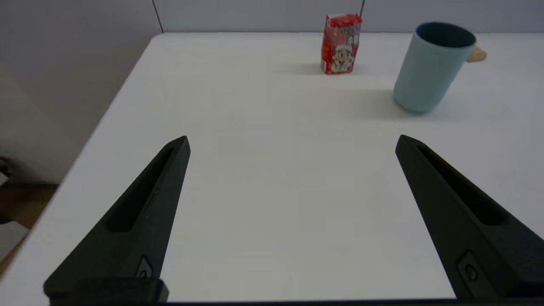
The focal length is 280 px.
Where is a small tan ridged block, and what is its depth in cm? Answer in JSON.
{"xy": [480, 56], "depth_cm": 48.2}
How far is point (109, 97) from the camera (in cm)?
69.7
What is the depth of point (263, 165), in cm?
33.7
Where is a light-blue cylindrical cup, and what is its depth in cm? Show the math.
Position in the image: (440, 58)
Edges: (406, 54), (454, 78)
Apparent size = √((454 - 406)² + (78 - 54)²) = 54 px
True size ≈ 6.7 cm
Depth = focal length × true size / apparent size = 280 × 6.7 / 54 = 34.7 cm
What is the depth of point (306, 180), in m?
0.322
